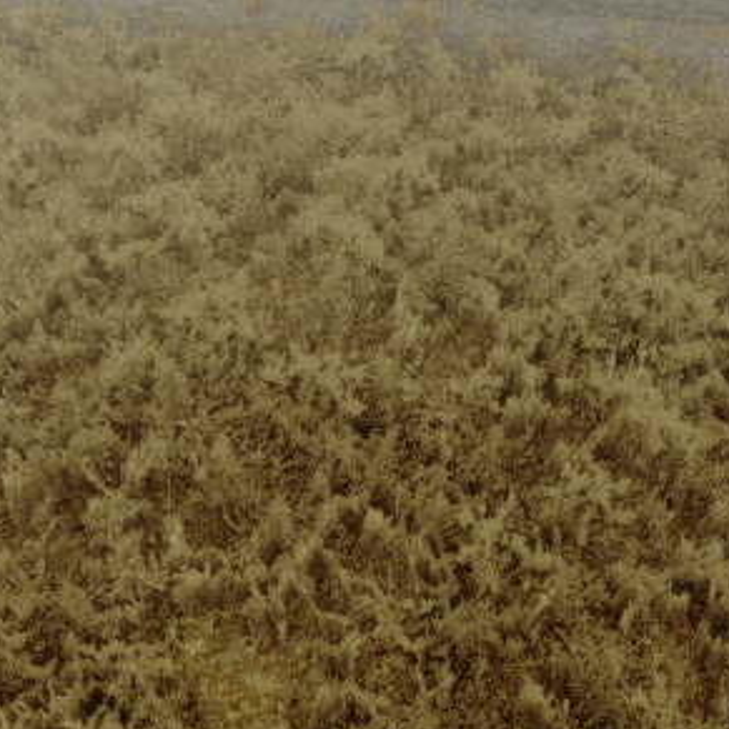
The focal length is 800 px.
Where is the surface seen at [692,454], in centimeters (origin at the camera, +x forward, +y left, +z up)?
(491, -200, -51)

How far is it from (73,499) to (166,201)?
2433 mm

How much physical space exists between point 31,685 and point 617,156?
20.6ft

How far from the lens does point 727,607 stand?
4.63 metres

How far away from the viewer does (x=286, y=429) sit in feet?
16.4

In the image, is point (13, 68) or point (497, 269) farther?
point (13, 68)

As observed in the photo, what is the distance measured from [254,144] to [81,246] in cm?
171

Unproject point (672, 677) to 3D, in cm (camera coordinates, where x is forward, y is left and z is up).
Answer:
(460, -168, -164)

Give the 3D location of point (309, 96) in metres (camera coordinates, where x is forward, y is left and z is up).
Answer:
(7.81, 0.55, 2.74)

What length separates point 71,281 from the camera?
6.10 metres

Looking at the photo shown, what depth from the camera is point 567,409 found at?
523 cm

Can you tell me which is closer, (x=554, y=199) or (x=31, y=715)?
(x=31, y=715)

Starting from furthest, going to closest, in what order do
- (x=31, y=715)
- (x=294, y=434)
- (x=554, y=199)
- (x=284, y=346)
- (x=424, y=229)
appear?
1. (x=554, y=199)
2. (x=424, y=229)
3. (x=284, y=346)
4. (x=294, y=434)
5. (x=31, y=715)

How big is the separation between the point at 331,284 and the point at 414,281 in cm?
64

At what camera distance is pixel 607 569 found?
4.99 m

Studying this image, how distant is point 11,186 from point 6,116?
3.01 ft

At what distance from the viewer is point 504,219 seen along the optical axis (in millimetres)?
6991

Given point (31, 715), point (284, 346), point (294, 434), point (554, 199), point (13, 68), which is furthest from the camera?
point (13, 68)

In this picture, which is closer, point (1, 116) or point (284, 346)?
point (284, 346)

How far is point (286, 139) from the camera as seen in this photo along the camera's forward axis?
274 inches

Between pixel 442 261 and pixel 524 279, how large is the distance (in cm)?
76

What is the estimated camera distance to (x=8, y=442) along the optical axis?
17.2 feet

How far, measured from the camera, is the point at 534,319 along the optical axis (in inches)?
233
